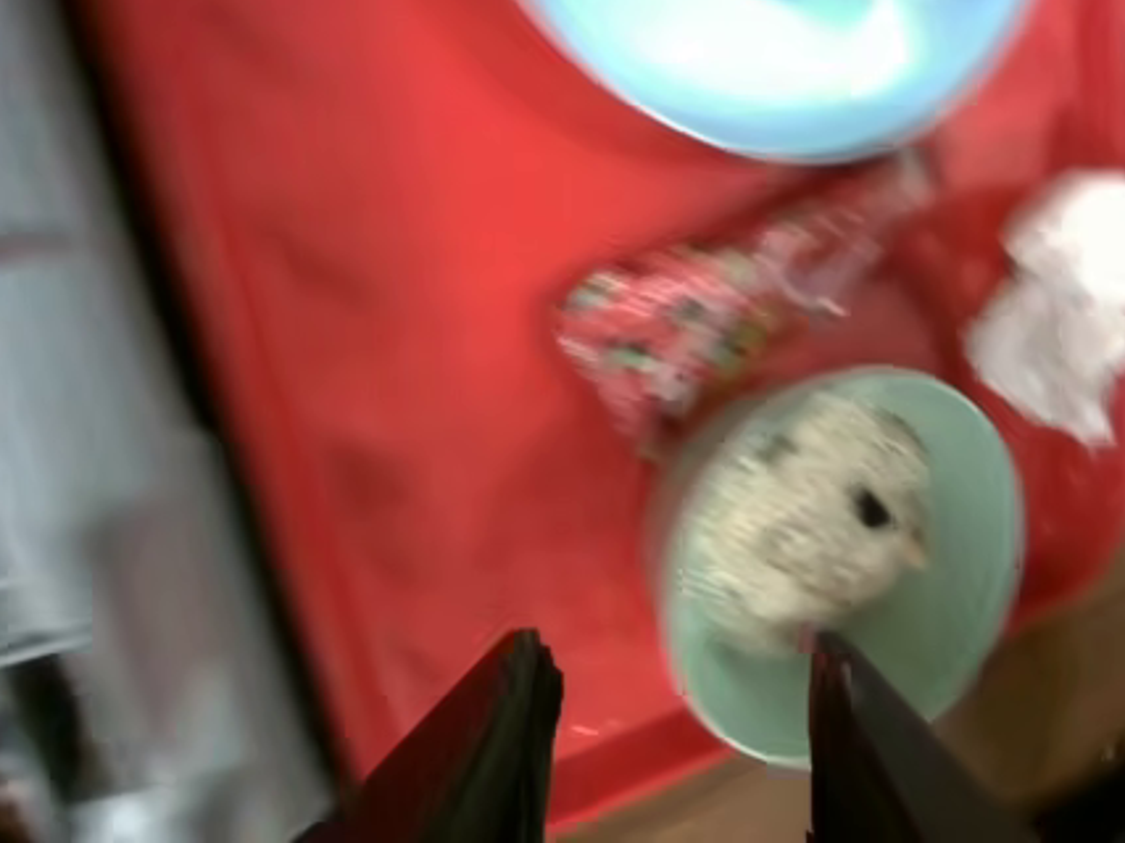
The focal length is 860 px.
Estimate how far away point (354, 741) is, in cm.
23.4
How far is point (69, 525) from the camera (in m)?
0.16
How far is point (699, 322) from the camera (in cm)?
25.4
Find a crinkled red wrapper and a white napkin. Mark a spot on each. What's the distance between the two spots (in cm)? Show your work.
Crinkled red wrapper: at (710, 320), depth ~ 25.6 cm
White napkin: at (1076, 299), depth ~ 28.0 cm
Gap across the image ~ 12.1 cm
Depth gap = 28.0 - 25.6 = 2.4 cm
Distance = sqrt(gap across the image**2 + depth gap**2) = sqrt(12.1**2 + 2.4**2) = 12.3 cm
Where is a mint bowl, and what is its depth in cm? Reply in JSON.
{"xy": [960, 591], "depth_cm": 28.3}
